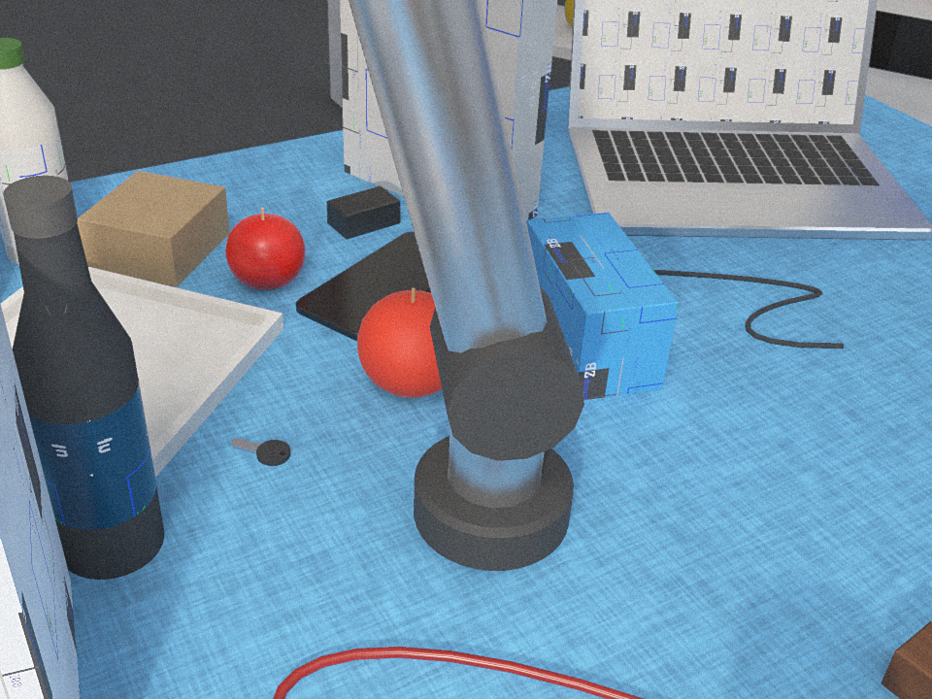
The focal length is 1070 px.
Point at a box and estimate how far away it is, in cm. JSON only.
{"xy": [605, 303], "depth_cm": 72.4}
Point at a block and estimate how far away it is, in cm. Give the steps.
Location: (363, 212)
Edges: (358, 192), (369, 232)
Apparent size = √((369 − 358)² + (232 − 192)²) = 41 px
Real size ≈ 3.7 cm
Distance from the camera = focal length × real size / apparent size = 1070 × 3.7 / 41 = 96.6 cm
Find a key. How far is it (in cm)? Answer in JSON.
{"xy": [265, 450], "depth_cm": 69.6}
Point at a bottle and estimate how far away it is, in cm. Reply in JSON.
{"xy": [81, 391], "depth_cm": 53.1}
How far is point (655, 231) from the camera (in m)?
0.950
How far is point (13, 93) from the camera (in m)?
0.795
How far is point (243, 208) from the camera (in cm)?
96.3
